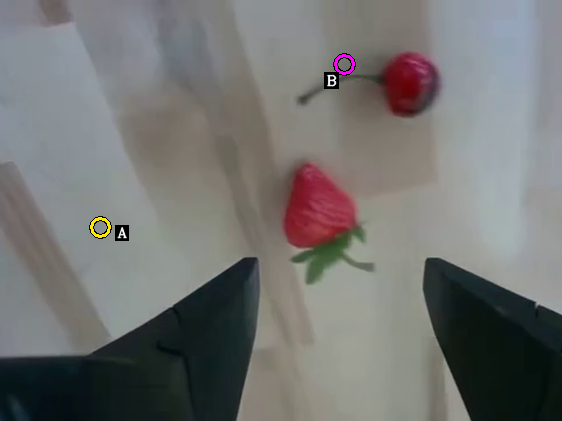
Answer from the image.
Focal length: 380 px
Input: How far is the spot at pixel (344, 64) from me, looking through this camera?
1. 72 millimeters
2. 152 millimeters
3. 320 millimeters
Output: 2
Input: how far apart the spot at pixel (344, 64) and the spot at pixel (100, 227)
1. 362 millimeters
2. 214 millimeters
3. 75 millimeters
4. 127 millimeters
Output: 4
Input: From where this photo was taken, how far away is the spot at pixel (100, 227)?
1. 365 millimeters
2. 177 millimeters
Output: 2
